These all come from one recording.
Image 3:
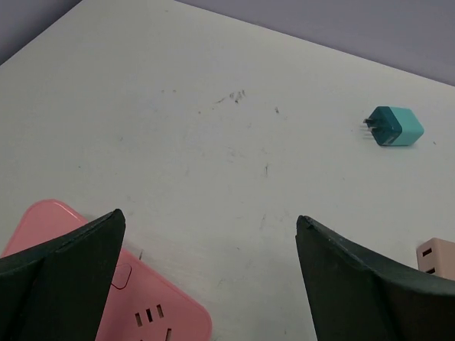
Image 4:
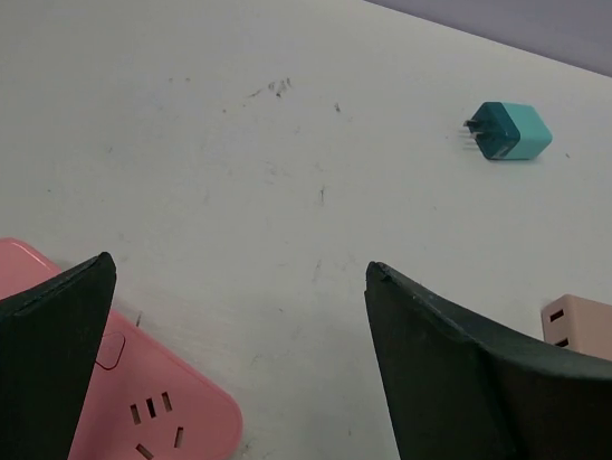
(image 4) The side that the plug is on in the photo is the right.
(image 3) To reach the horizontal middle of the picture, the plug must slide left.
